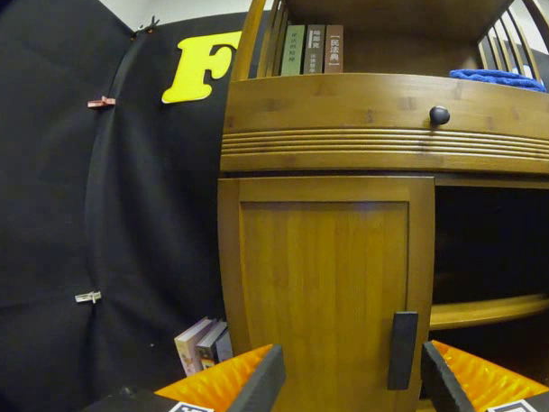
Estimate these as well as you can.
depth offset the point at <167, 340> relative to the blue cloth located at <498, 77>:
21.9 inches
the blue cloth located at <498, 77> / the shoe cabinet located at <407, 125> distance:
10.3 inches
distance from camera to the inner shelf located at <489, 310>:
12.8 inches
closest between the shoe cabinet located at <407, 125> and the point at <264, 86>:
the shoe cabinet located at <407, 125>
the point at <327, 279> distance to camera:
14.0 inches
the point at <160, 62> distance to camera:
36.8 inches
